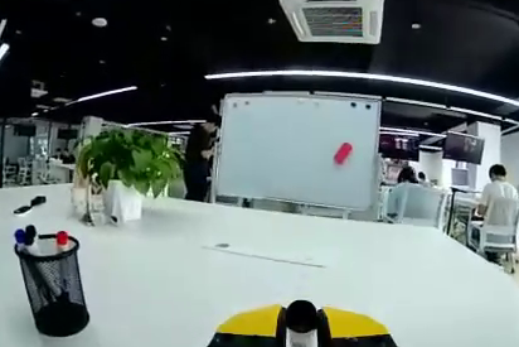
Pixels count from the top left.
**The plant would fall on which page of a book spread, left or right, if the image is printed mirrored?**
Right

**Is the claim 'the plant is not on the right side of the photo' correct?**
Yes

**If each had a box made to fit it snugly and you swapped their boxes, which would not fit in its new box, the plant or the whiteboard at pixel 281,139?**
The whiteboard

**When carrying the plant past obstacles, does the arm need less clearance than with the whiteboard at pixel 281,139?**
Yes

